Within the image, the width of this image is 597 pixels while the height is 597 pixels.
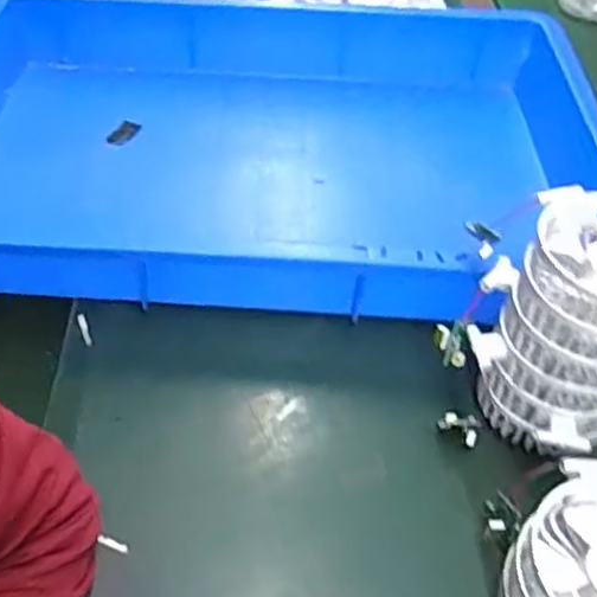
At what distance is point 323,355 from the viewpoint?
52.3cm

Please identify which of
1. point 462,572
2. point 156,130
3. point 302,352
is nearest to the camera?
point 462,572

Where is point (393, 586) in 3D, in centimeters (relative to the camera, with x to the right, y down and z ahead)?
(5.4, 16.8, 41.1)

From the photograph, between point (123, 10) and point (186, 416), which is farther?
point (123, 10)

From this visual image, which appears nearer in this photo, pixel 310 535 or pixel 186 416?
pixel 310 535

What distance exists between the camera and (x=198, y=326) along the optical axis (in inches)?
20.81

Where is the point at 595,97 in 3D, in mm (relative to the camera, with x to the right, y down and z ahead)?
(284, -195, 730)

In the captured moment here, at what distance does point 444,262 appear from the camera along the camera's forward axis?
1.581 ft

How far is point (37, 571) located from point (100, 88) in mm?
525

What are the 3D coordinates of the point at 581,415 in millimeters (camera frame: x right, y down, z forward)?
(166, 70, 439)

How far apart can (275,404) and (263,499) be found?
0.228 ft

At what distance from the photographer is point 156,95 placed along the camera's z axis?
71.0 centimetres

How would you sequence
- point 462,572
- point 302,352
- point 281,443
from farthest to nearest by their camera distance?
1. point 302,352
2. point 281,443
3. point 462,572

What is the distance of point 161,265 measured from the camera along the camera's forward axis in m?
0.488

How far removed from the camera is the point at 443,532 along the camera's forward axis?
433 mm

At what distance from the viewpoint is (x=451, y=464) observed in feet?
1.526

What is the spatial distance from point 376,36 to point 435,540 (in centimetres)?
51.1

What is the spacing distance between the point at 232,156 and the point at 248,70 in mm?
130

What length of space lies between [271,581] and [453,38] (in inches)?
22.01

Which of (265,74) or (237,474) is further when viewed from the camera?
(265,74)

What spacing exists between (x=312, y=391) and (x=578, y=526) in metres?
0.193

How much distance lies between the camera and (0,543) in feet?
1.028

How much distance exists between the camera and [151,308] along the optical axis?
533 mm
